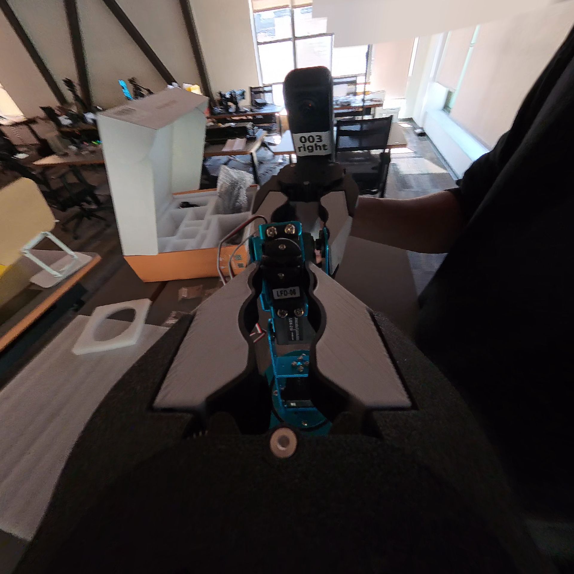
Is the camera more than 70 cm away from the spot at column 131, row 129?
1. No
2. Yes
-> 1
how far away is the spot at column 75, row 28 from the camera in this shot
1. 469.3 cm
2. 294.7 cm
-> 1
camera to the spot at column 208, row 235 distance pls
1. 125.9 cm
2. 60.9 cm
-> 2
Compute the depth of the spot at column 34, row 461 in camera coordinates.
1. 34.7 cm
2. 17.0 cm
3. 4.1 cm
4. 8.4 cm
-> 1
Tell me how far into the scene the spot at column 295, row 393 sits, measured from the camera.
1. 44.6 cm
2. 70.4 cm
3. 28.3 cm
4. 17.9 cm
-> 3
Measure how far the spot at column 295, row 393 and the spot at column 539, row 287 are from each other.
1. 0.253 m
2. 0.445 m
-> 1
